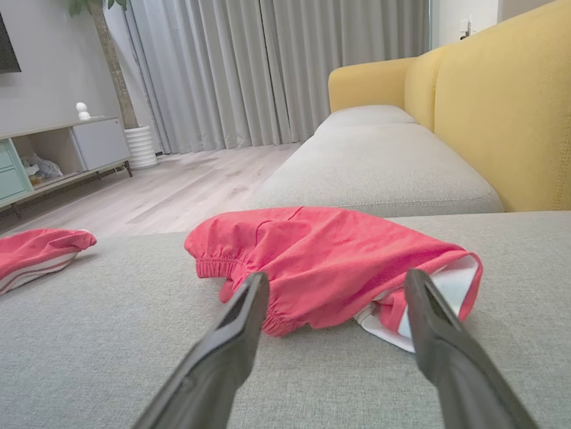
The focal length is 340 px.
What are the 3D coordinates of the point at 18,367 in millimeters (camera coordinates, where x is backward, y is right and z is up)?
(-291, -219, -126)

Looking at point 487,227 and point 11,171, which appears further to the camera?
point 11,171

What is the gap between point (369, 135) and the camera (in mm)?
1240

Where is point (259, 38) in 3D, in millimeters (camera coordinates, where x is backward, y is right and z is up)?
(-3708, -246, 1765)

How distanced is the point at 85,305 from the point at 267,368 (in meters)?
0.23

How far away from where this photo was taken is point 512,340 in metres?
0.22

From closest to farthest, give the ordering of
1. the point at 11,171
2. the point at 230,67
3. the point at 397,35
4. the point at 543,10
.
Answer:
the point at 543,10 < the point at 11,171 < the point at 397,35 < the point at 230,67

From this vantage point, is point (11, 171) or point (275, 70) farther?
point (275, 70)

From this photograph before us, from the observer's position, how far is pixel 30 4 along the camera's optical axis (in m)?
2.86

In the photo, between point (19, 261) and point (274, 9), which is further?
point (274, 9)

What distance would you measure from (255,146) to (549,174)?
3644 mm

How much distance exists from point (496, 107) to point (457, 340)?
893 mm

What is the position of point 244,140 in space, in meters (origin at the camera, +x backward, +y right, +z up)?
(-4.087, -0.445, 0.824)

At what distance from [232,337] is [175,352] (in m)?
0.22

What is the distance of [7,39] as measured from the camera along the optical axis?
2554 millimetres

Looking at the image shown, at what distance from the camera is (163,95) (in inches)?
161.45

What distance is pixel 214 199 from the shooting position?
216.1 cm

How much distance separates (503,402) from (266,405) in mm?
186

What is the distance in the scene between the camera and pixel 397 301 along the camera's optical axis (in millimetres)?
220

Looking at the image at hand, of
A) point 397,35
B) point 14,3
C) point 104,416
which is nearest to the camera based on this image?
point 104,416

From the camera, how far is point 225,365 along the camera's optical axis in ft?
0.26

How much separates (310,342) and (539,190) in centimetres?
57.7

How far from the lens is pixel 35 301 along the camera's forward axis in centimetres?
39.6
